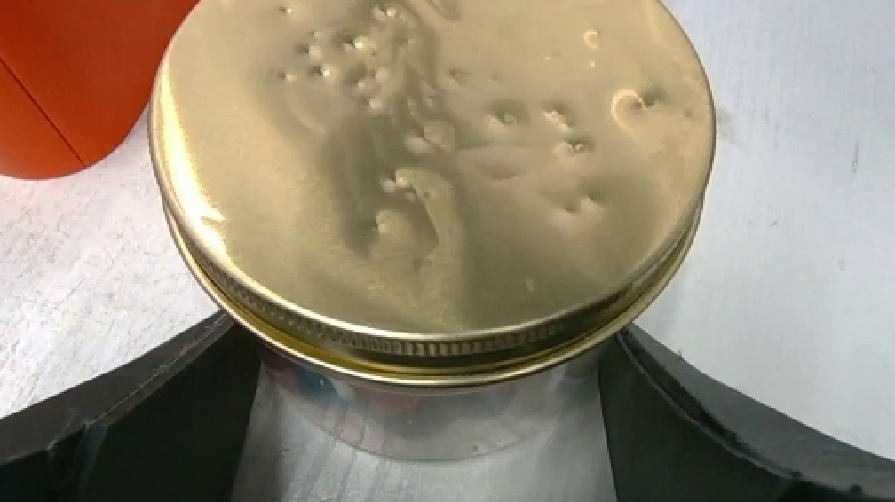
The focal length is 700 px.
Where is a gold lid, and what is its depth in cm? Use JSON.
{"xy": [430, 125], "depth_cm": 9.6}
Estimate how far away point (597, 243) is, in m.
0.09
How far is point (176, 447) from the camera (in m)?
0.11
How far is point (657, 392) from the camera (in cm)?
10.4
